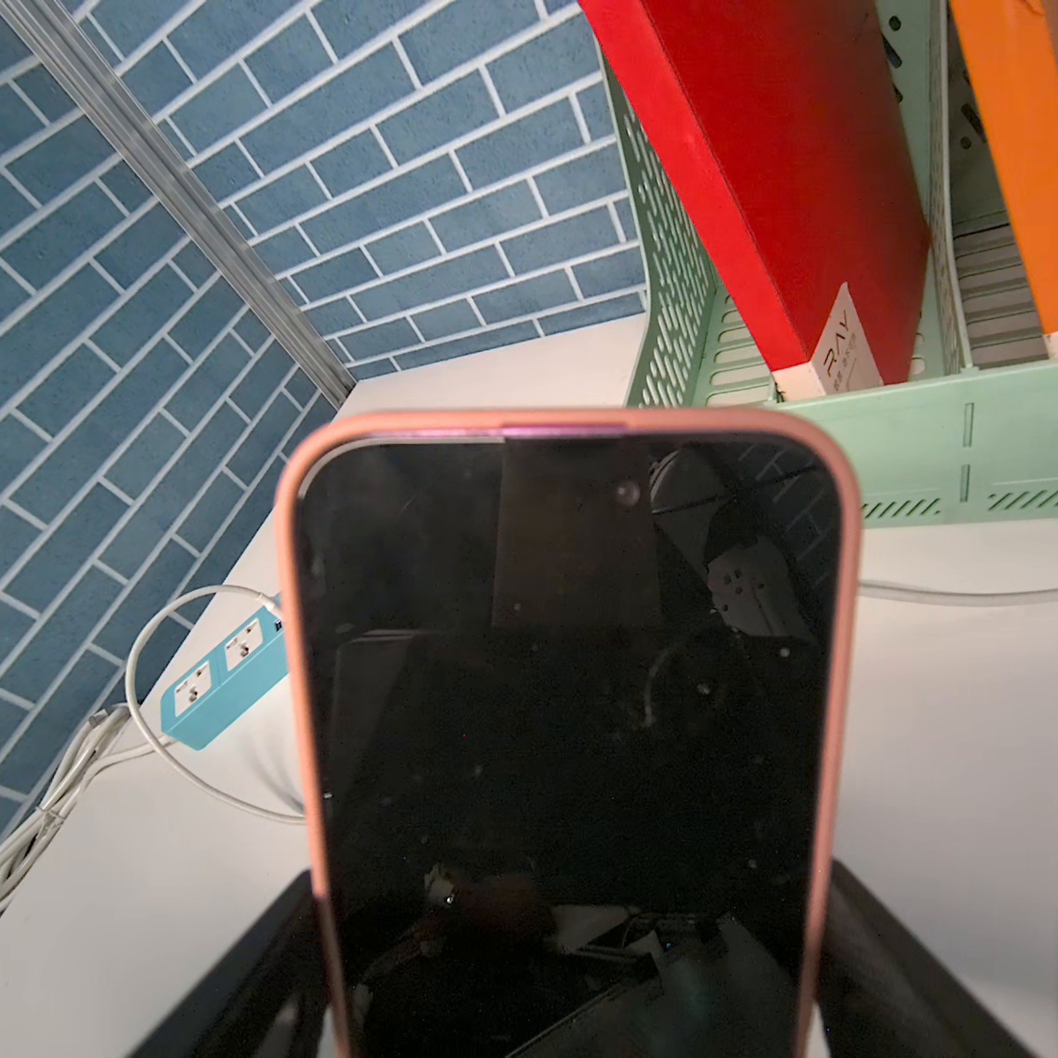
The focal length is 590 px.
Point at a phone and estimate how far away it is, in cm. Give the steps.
Position in the image: (572, 589)
Edge pixels: (299, 733), (841, 733)
Span in pixels = 841 - 299 = 542 px
Physical span: about 7.3 cm
Distance from the camera = focal length * physical span / span in pixels = 590 * 7.3 / 542 = 7.9 cm
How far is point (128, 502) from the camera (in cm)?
59.6
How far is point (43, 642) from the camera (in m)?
0.535
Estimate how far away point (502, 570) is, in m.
0.075
